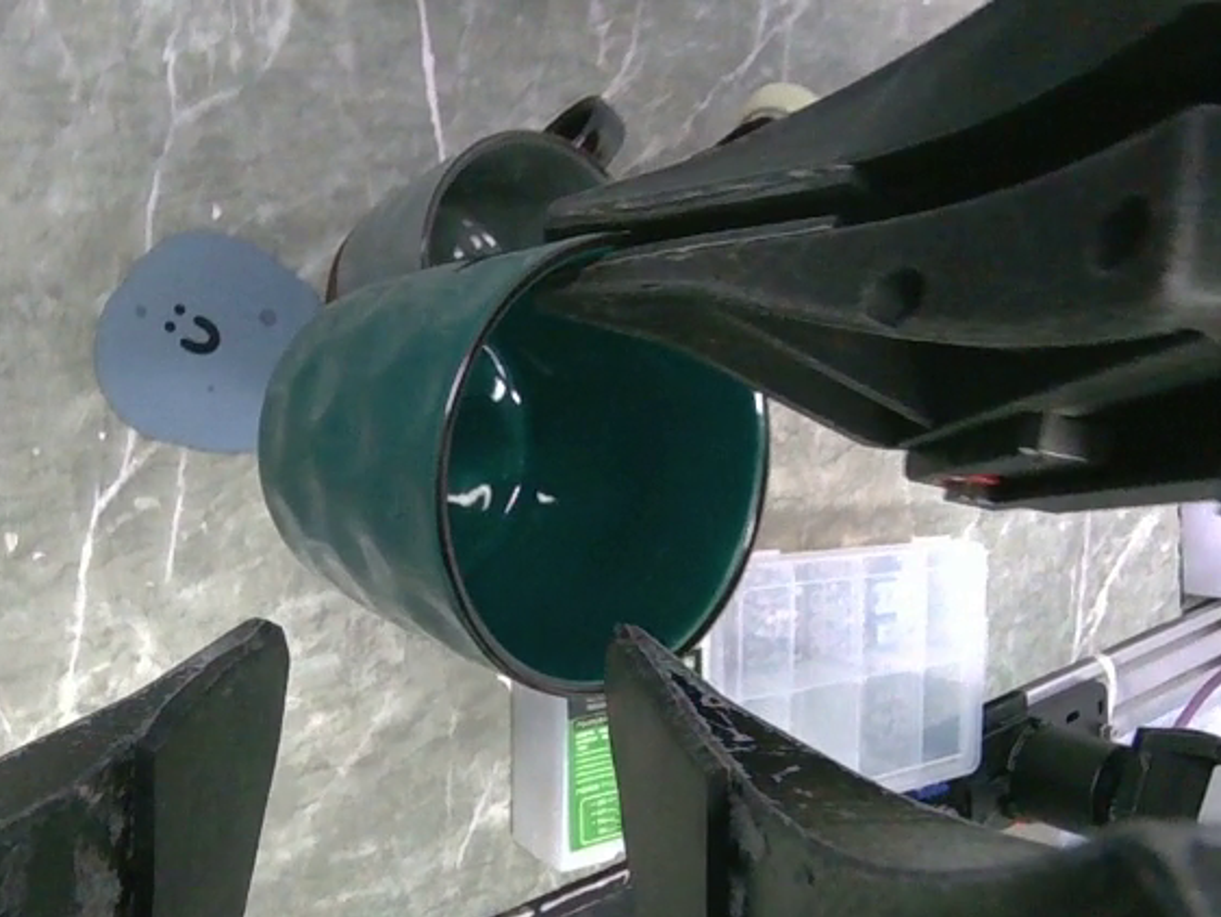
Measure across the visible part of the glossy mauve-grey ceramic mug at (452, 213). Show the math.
True span ~ 11.3 cm
Opposite edges: (336, 260), (618, 148)
Span in the image = sqrt((618 - 336)**2 + (260 - 148)**2) = 303 px
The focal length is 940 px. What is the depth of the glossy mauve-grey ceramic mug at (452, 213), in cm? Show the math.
Depth = focal length * true span / span in the image = 940 * 11.3 / 303 = 35.1 cm
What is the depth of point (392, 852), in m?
0.412
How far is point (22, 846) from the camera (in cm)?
6.6
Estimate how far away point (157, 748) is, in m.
0.093
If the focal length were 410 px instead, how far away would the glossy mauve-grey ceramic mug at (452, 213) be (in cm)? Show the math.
Depth = focal length * true span / span in the image = 410 * 11.3 / 303 = 15.3 cm
